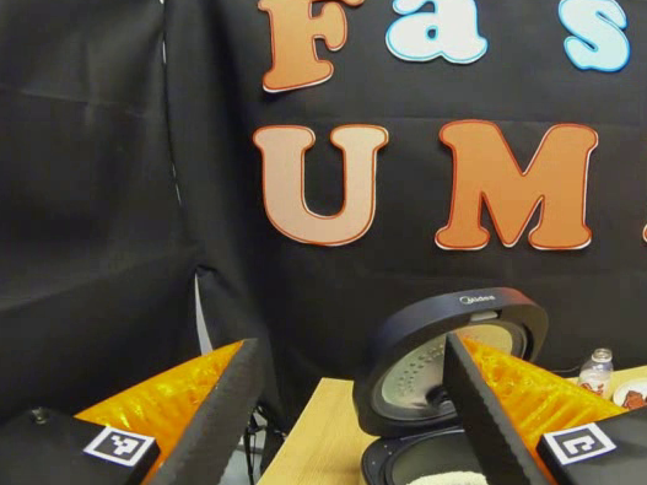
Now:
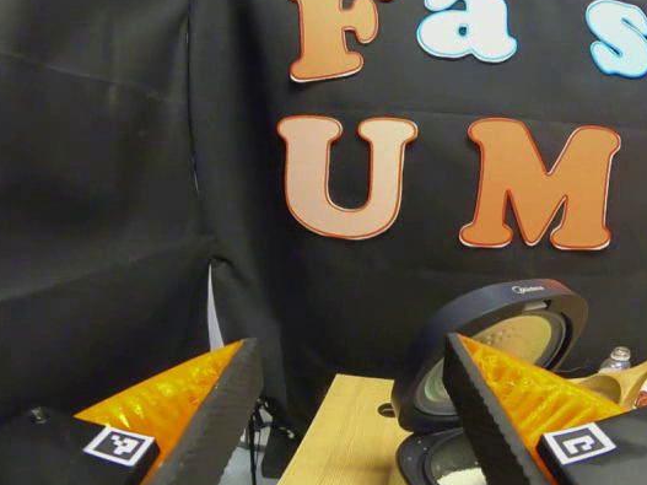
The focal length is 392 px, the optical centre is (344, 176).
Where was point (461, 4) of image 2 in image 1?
[429, 6]
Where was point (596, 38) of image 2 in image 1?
[569, 34]
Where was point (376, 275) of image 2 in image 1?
[355, 280]
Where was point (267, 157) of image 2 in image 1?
[245, 168]
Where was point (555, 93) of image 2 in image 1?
[528, 92]
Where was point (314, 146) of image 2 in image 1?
[289, 155]
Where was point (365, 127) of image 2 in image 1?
[337, 134]
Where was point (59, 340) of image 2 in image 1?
[49, 350]
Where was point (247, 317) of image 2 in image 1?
[234, 322]
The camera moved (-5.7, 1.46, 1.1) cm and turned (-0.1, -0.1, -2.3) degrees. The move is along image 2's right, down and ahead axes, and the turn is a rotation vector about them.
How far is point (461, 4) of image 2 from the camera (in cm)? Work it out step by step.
In image 1: (429, 6)
Lens distortion: too large to triangulate
Estimated depth ≈ 84.6 cm
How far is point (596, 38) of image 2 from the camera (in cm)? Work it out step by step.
In image 1: (569, 34)
Lens distortion: too large to triangulate
Estimated depth ≈ 76.2 cm
